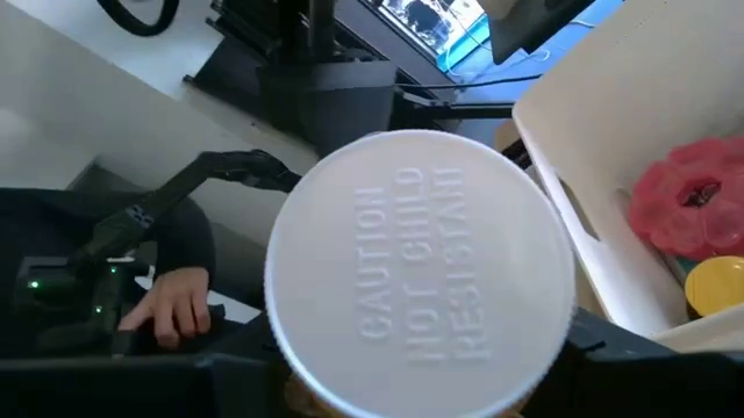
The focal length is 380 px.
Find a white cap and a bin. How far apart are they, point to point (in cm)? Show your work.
White cap: pixel (420, 260), depth ≈ 5.8 cm
Bin: pixel (642, 93), depth ≈ 39.5 cm
Offset across the image ≈ 30.1 cm
Depth offset = 39.5 − 5.8 = 33.7 cm
Straight-line distance = √(offset across the image² + depth offset²) = √(30.1² + 33.7²) = 45.2 cm
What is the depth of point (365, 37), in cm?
282.1
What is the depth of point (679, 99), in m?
0.393
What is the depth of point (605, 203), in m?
0.390
